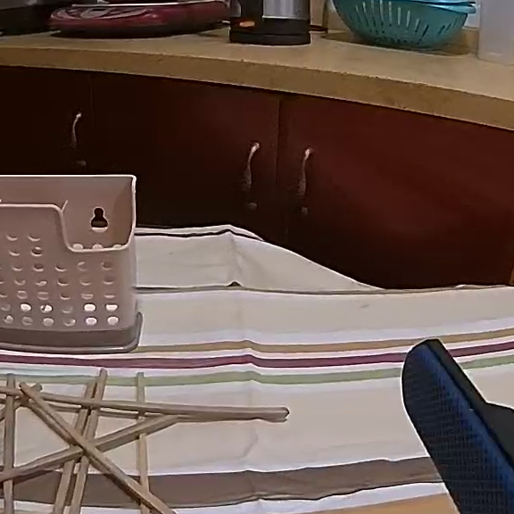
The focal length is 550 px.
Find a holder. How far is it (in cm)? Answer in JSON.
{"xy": [33, 261], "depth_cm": 43.3}
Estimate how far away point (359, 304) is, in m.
0.529
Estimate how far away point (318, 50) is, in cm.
86.8
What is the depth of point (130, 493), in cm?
33.0
